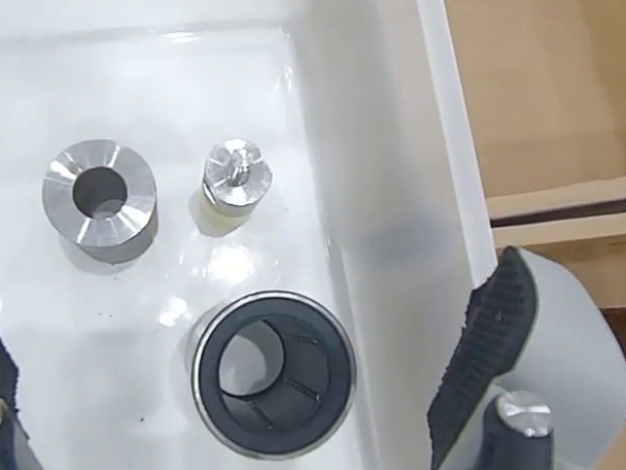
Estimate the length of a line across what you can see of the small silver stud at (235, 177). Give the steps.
Actual size ≈ 2.5 cm
Edges: (205, 162), (265, 193)
Apparent size = √((265 - 205)² + (193 - 162)²) = 68 px
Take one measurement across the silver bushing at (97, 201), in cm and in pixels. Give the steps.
Actual size ≈ 3.7 cm
Edges: (42, 201), (155, 201)
Apparent size = 155 - 42 = 113 px
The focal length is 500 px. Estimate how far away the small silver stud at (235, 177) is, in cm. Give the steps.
Depth = focal length × actual size / apparent size = 500 × 2.5 / 68 = 18.4 cm
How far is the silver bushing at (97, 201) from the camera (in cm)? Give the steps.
Depth = focal length × actual size / apparent size = 500 × 3.7 / 113 = 16.4 cm
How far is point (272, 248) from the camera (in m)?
0.228
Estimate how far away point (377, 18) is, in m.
0.166
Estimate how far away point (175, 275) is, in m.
0.220
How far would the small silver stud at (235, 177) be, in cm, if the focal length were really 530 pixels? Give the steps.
Depth = focal length × actual size / apparent size = 530 × 2.5 / 68 = 19.5 cm
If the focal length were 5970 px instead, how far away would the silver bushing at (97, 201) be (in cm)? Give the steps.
Depth = focal length × actual size / apparent size = 5970 × 3.7 / 113 = 195.5 cm
